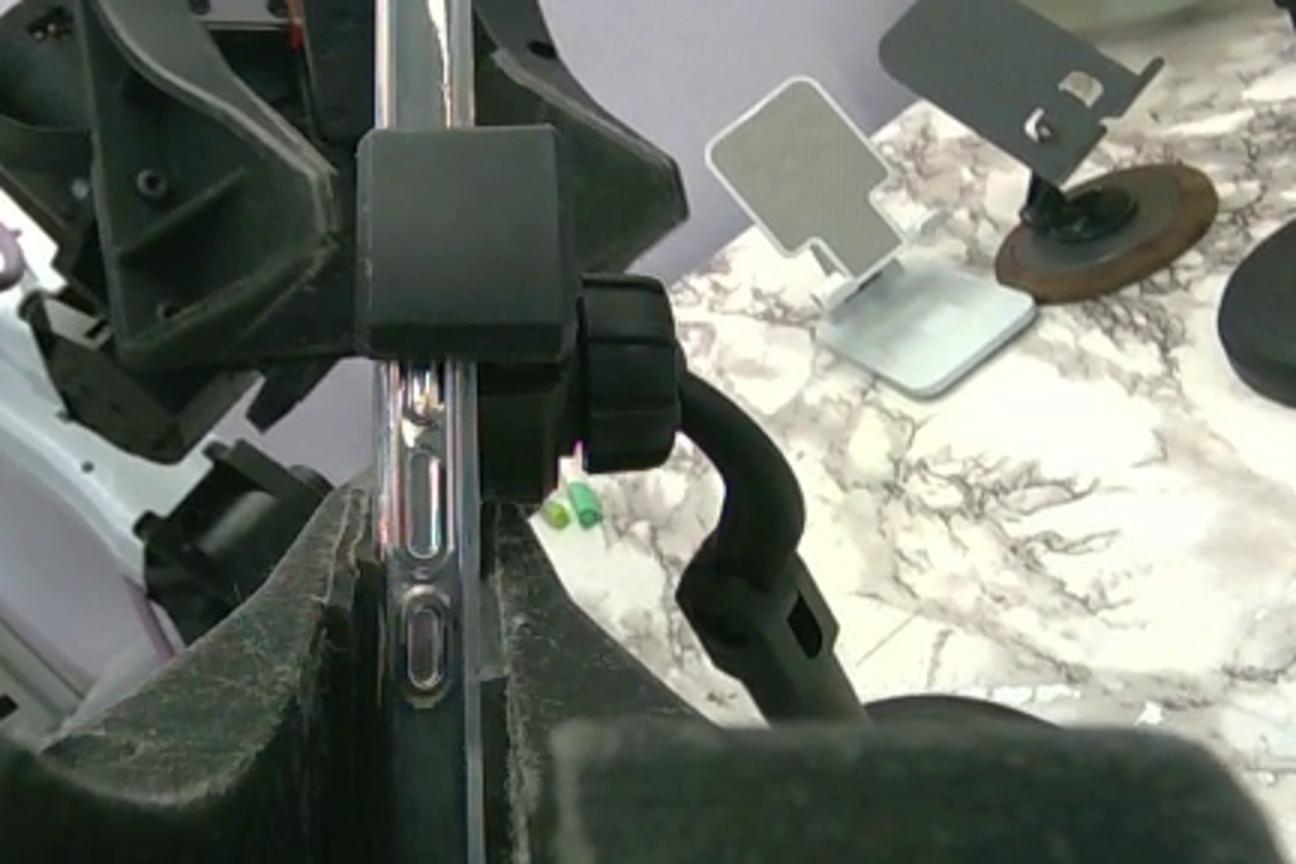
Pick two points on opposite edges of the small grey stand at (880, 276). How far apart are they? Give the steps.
True size ≈ 15.4 cm
Endpoints: (731, 127), (971, 367)
Size in pixels = √((971 - 731)² + (367 - 127)²) = 339 px
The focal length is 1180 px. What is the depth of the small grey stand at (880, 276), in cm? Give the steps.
Depth = focal length · true size / size in pixels = 1180 · 15.4 / 339 = 53.6 cm
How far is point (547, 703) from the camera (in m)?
0.082
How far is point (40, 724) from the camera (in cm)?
84.2
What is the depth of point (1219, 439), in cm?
39.3
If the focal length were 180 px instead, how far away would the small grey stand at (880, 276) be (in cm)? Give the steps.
Depth = focal length · true size / size in pixels = 180 · 15.4 / 339 = 8.2 cm
